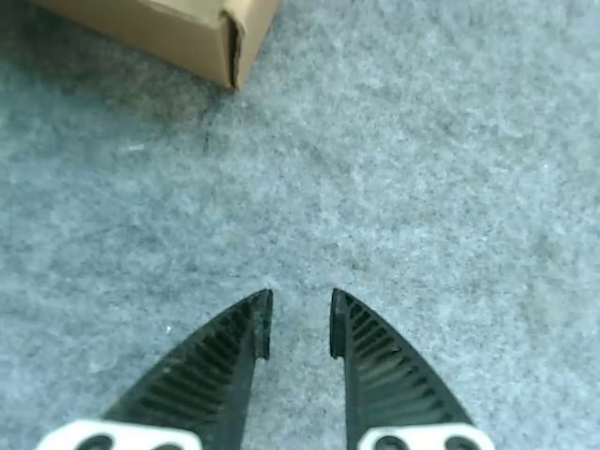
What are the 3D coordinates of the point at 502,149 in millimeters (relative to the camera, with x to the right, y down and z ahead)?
(68, -27, 150)

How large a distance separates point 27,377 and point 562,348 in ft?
0.55

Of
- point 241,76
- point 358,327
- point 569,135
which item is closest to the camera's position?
point 358,327

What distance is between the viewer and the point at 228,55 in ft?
0.37

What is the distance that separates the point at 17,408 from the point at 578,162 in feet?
0.65

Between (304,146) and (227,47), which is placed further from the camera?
(304,146)

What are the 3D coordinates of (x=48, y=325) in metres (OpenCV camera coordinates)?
(-0.076, 0.029, 0.123)

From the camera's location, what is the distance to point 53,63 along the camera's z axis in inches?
5.15

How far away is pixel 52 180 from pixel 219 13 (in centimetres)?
7.3

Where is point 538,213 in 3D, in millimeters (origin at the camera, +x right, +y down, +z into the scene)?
(80, -4, 149)

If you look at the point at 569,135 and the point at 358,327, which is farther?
the point at 569,135

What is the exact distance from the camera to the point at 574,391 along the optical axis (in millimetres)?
145

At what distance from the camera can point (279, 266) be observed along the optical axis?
0.440 feet

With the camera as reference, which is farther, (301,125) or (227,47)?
(301,125)

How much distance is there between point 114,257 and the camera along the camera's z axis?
0.417 feet

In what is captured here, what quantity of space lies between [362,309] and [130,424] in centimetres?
6.1

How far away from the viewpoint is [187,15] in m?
0.10

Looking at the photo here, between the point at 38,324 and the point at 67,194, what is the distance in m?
0.04

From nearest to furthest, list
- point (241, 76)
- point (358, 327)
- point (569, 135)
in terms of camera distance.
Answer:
point (358, 327), point (241, 76), point (569, 135)

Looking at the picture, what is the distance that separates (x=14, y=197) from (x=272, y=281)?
0.262ft

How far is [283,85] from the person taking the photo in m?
0.14

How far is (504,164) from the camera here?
149mm

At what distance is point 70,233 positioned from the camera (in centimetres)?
12.6
